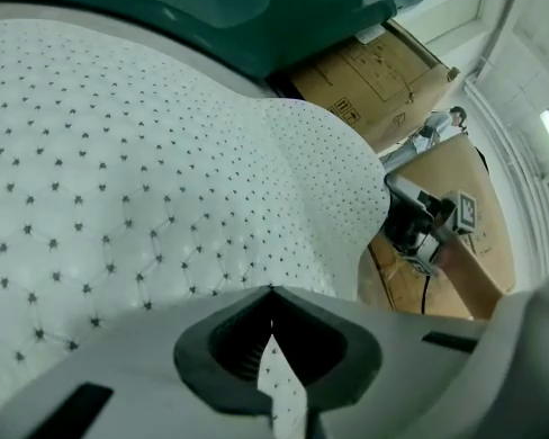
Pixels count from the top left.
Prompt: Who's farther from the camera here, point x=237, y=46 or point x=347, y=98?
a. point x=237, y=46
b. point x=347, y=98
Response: b.

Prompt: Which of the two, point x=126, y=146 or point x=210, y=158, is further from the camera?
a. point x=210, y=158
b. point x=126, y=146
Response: a.

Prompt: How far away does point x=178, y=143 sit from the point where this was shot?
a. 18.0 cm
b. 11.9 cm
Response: b.

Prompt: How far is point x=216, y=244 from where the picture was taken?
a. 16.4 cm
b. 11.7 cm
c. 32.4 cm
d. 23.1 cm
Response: b.

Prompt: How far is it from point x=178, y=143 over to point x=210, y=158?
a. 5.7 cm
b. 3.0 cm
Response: b.

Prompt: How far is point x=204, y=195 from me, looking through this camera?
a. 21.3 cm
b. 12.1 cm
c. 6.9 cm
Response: b.

